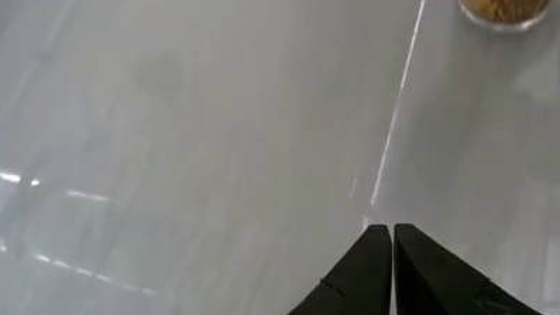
**Which is the more faraway one, point x=484, y=249 or point x=408, y=92?
A: point x=408, y=92 B: point x=484, y=249**
A

**Is point x=337, y=295 set back farther from the camera than point x=6, y=157?
A: Yes B: No**
B

**Point x=390, y=150 — depth?
A: 177 millimeters B: 346 millimeters C: 673 millimeters**
A

**How much is the distance from point x=390, y=150 to point x=374, y=106?
A: 33 millimeters B: 21 millimeters C: 77 millimeters D: 50 millimeters**
B

